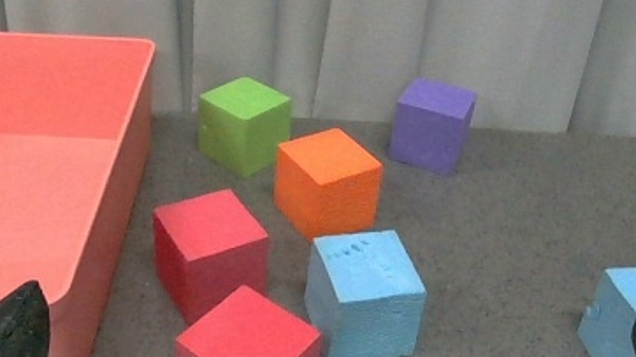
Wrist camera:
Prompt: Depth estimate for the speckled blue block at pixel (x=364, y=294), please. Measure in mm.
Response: 426

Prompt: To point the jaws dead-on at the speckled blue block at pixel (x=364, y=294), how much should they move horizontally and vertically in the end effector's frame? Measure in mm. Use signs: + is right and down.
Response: [+47, +206]

